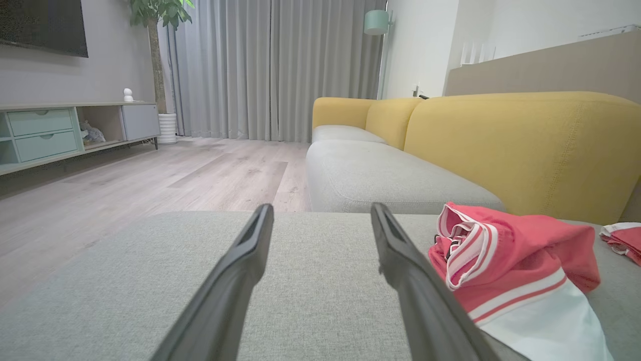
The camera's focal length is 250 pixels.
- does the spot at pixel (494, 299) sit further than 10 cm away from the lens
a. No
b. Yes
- b
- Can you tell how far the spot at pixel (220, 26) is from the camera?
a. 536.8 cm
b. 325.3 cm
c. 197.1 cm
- b
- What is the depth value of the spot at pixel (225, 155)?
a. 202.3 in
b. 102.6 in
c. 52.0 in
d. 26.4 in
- b
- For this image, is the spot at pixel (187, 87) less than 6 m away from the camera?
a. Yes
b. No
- a
